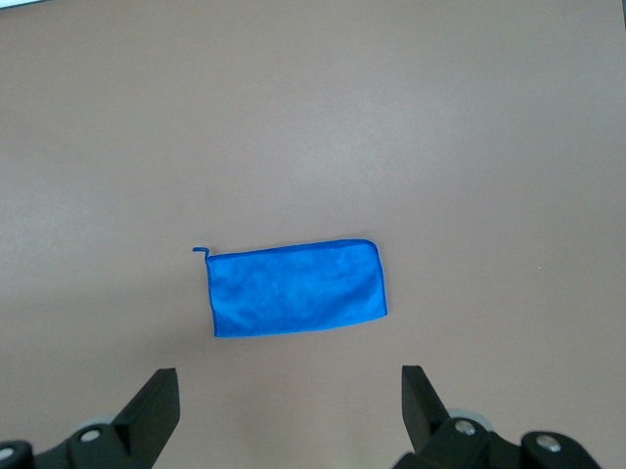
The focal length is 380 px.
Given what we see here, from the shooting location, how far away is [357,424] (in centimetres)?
67.1

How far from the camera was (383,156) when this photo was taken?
62.5 cm

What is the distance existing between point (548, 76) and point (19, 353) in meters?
1.004

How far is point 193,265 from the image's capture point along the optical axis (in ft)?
2.090

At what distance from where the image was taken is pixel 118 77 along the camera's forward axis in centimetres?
60.3

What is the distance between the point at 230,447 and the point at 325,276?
35.3cm

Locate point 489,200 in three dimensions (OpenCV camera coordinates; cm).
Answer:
(29.3, -6.0, 63.5)

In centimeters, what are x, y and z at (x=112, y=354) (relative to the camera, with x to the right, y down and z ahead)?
(-34.9, 20.4, 64.8)

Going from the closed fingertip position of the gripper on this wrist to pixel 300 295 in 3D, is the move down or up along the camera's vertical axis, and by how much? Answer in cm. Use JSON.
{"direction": "down", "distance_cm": 4.1}

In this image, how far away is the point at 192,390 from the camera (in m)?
0.658

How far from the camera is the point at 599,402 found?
676 millimetres

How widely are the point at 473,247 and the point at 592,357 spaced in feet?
0.976

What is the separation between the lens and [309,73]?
608 mm

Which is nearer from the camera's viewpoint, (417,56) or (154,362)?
(417,56)

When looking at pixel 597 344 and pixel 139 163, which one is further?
pixel 597 344

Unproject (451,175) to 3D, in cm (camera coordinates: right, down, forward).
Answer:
(22.7, -10.1, 62.9)

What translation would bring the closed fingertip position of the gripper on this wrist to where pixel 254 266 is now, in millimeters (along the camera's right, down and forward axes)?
(-91, -9, 474)

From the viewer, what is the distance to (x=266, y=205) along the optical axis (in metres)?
0.629

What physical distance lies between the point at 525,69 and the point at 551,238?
0.935 feet

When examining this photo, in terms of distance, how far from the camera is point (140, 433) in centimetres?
11.8

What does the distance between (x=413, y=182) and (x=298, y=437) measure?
490 millimetres

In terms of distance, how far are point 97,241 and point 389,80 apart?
0.552 meters

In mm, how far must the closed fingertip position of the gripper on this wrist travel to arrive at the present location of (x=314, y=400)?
551

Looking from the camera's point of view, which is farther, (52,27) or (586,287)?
(586,287)

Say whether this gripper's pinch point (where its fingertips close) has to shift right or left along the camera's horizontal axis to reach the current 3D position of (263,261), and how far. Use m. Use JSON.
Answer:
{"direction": "left", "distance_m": 0.076}
